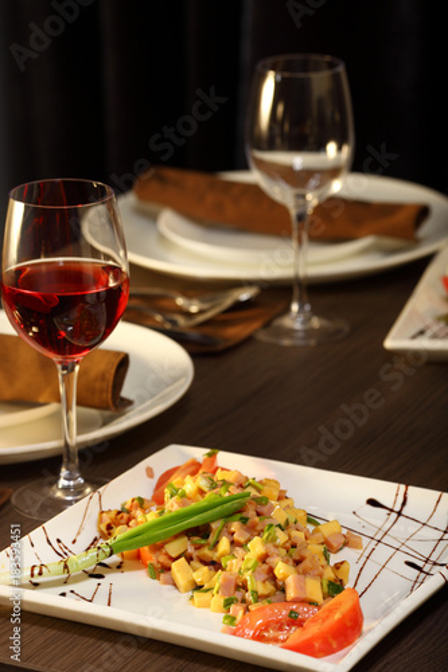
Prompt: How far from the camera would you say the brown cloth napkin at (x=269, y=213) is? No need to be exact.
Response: 129cm

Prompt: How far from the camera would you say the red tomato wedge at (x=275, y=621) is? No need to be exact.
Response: 77cm

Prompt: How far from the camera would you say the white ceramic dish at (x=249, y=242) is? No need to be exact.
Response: 128cm

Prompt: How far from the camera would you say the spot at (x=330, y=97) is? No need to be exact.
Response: 109cm

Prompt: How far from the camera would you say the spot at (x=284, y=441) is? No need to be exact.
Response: 95cm

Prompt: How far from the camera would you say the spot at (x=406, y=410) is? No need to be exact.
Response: 99cm

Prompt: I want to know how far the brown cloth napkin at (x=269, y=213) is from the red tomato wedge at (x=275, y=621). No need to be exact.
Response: 57cm

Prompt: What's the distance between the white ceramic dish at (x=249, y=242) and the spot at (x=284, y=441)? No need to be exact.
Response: 36cm

